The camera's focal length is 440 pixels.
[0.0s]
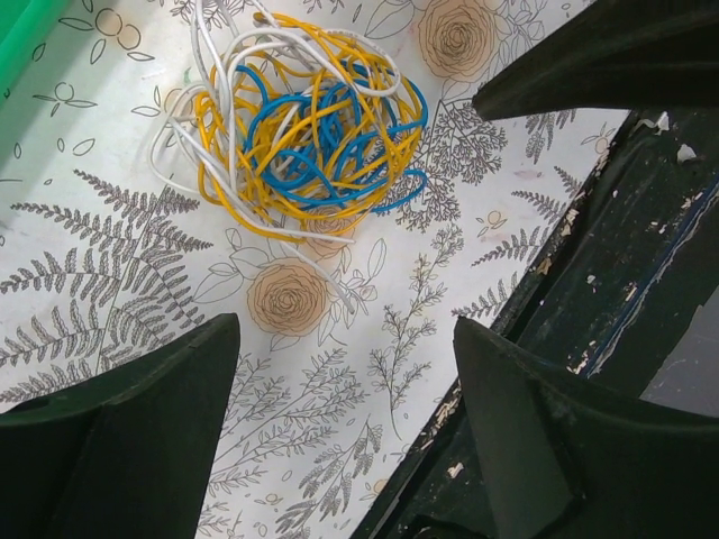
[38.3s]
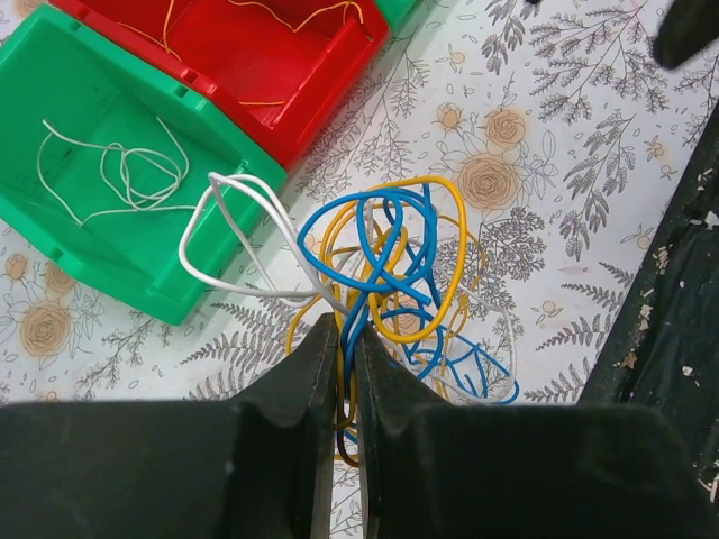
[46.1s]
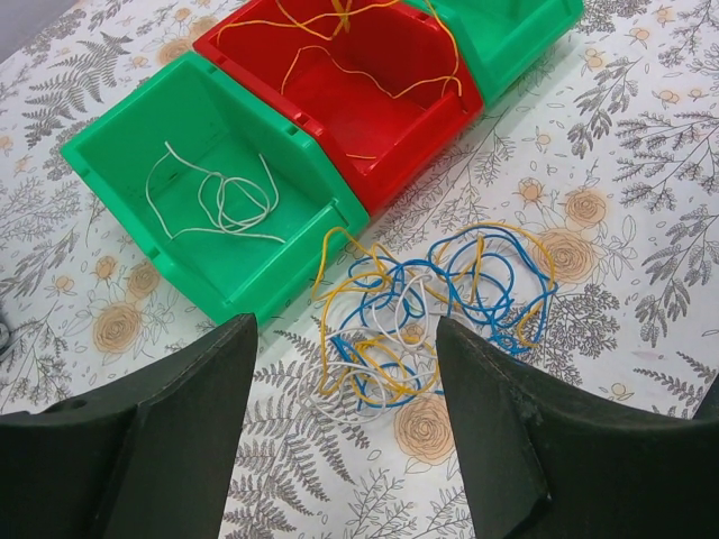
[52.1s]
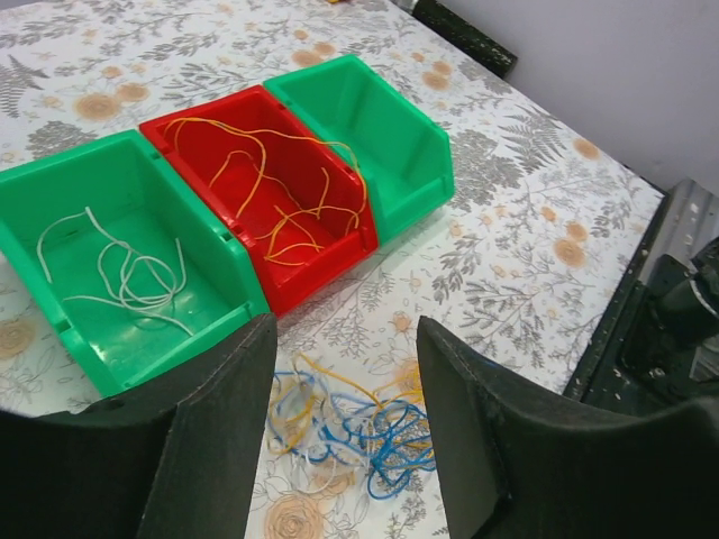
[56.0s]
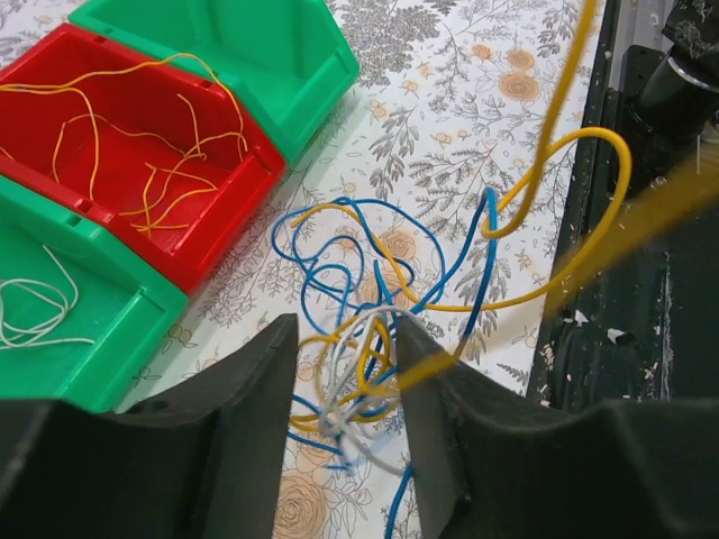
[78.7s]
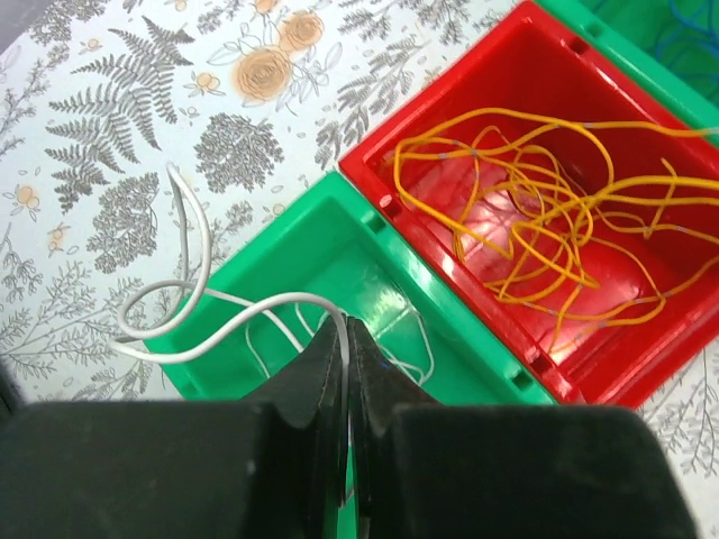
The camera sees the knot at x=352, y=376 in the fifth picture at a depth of 11.2 in.
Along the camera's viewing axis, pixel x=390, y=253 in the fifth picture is 13.0 in out.
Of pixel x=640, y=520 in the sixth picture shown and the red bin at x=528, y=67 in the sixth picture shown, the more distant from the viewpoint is the red bin at x=528, y=67 in the sixth picture shown.
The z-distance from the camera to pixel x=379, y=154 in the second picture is 12.2 in.
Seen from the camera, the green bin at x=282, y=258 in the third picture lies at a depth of 11.1 in.
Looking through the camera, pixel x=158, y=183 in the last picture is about 11.9 in away.
